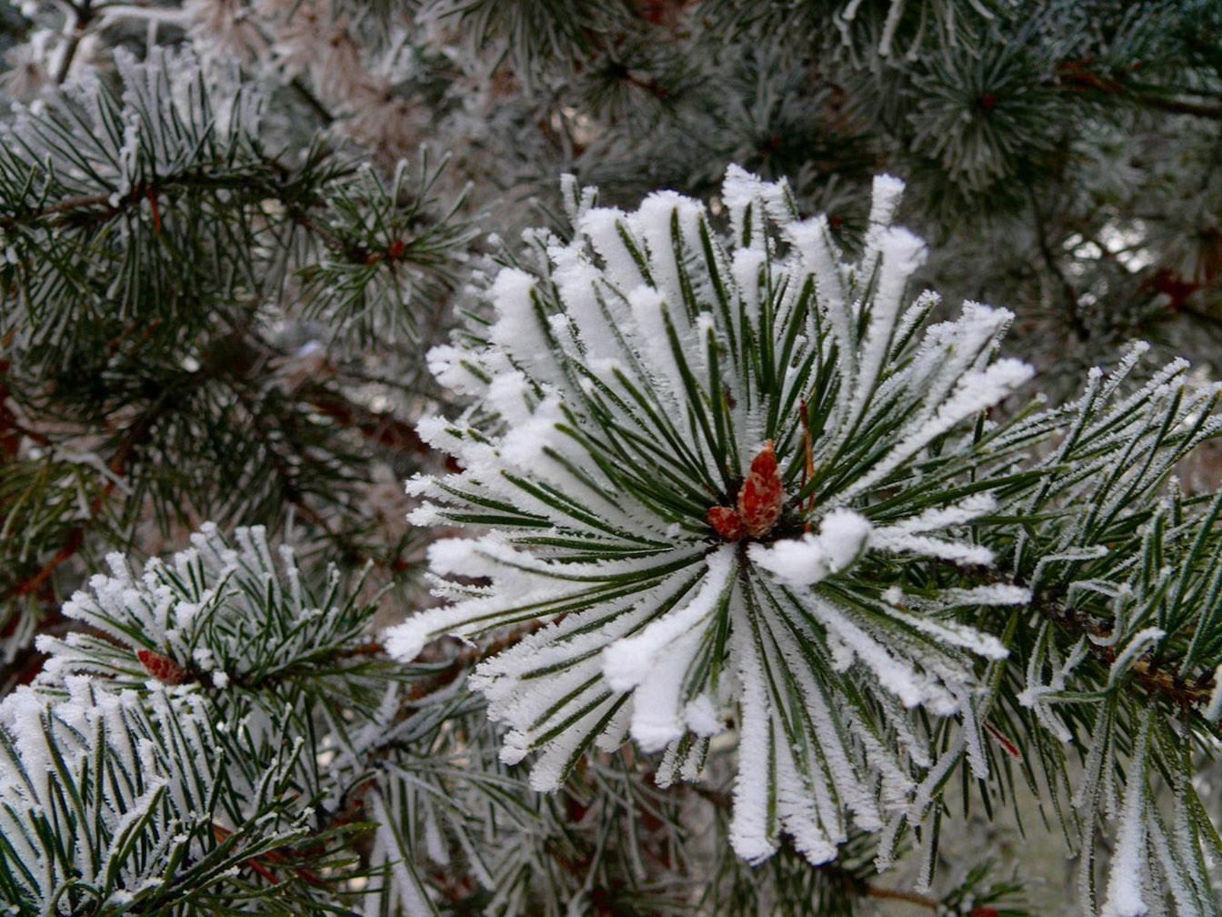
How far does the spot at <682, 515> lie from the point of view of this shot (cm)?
14.0 centimetres
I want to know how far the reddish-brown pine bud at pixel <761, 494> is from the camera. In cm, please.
13.9 centimetres
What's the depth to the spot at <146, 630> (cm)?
19.0 centimetres
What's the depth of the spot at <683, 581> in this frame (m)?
0.142 metres
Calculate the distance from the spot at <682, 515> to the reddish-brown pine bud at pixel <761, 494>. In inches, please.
0.4 inches
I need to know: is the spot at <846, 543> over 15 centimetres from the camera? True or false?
False
